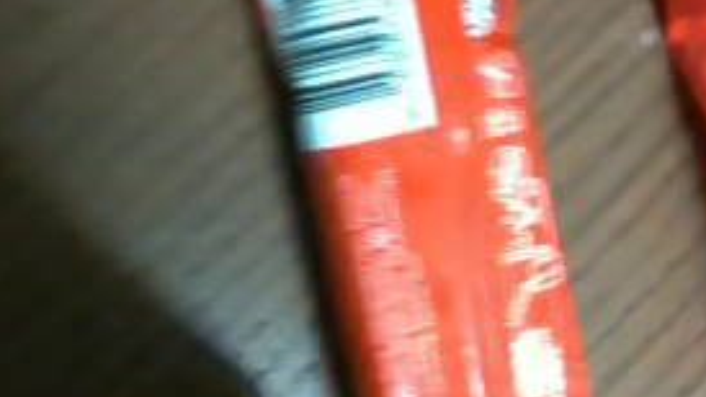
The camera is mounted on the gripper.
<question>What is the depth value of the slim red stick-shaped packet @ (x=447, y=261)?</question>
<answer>About 9.7cm.</answer>
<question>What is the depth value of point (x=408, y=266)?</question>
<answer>About 9.5cm.</answer>
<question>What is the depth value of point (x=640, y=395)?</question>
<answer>About 12.5cm.</answer>
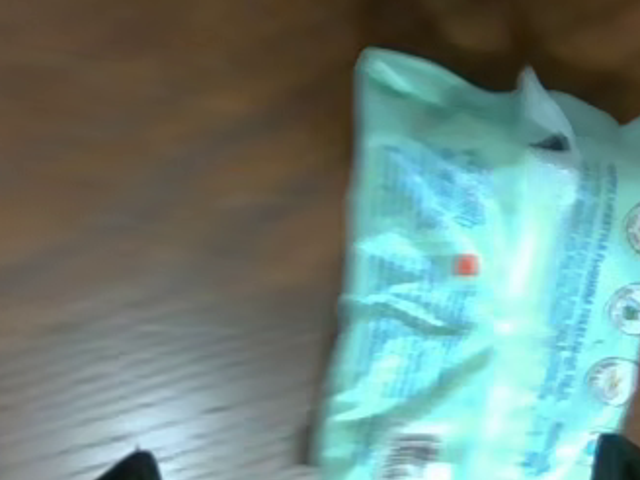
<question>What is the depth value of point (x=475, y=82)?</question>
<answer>About 16.2cm.</answer>
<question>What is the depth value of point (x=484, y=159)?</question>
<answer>About 14.2cm.</answer>
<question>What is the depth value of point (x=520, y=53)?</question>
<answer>About 16.0cm.</answer>
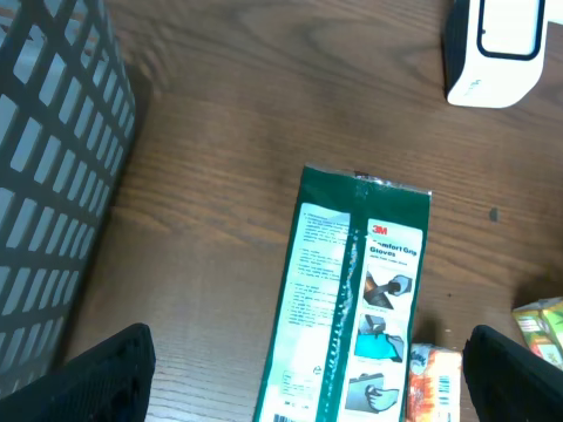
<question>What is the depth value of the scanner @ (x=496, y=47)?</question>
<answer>About 37.3cm.</answer>
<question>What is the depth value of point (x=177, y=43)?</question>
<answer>About 41.7cm.</answer>
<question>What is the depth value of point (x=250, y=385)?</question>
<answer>About 35.2cm.</answer>
